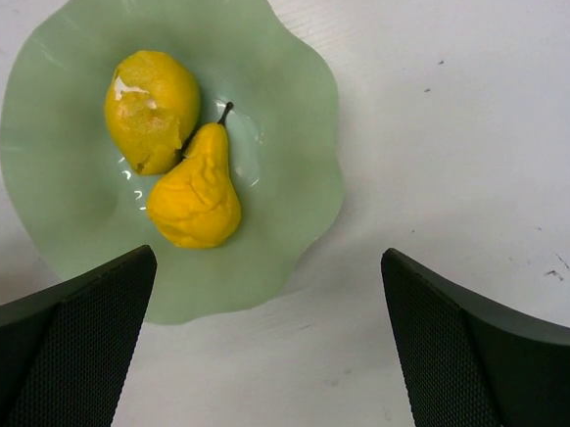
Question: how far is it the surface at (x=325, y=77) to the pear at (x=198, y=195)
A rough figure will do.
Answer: About 11 cm

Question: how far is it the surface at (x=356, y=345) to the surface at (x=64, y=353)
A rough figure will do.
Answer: About 26 cm

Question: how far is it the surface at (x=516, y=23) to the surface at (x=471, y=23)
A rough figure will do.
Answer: About 3 cm

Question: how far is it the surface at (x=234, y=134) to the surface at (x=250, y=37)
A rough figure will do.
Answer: About 7 cm

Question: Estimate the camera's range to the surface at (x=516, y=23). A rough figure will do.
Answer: About 27 cm

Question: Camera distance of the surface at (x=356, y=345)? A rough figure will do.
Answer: About 32 cm

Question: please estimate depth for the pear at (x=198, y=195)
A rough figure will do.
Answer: About 25 cm

